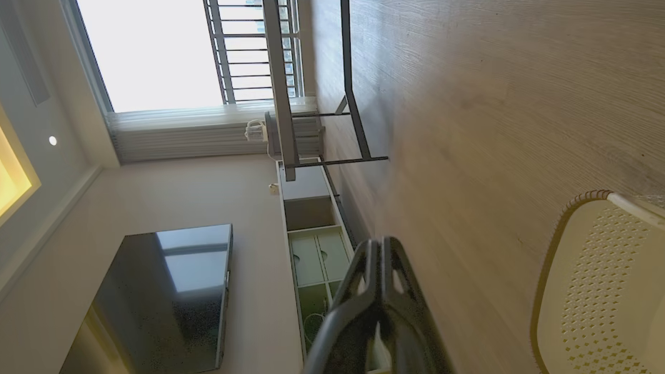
1. Compute the depth of point (x=420, y=88) in camera coordinates.
136.7 cm.
2. Compute the depth of point (x=504, y=211) in camera coordinates.
84.4 cm.
3. Compute the depth of point (x=526, y=168) in camera coordinates.
74.8 cm.
4. Compute the depth of point (x=511, y=220) in camera coordinates.
81.9 cm.
